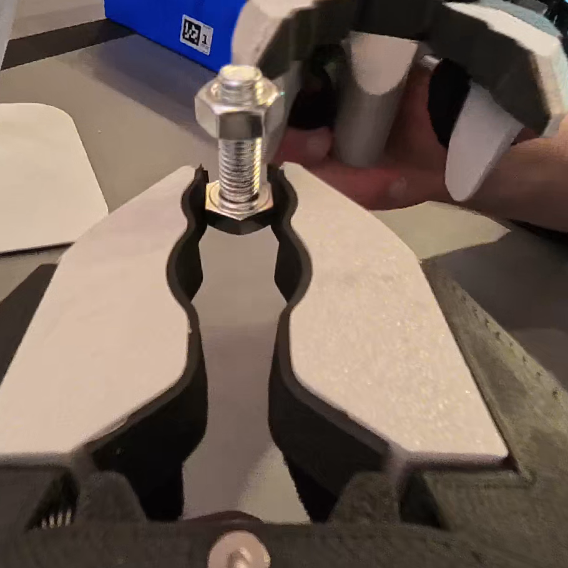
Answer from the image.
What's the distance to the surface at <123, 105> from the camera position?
42.2 centimetres.
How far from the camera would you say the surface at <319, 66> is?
20.3 centimetres.
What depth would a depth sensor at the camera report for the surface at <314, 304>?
8.6 centimetres.
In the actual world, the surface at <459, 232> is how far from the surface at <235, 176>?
35.4 centimetres.
